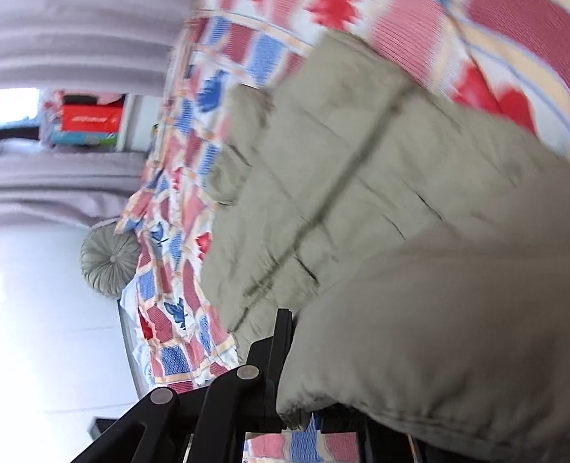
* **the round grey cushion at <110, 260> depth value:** 113.8 centimetres.
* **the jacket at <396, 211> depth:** 24.0 centimetres.
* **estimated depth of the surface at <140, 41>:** 73.5 centimetres.
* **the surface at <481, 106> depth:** 17.4 centimetres.
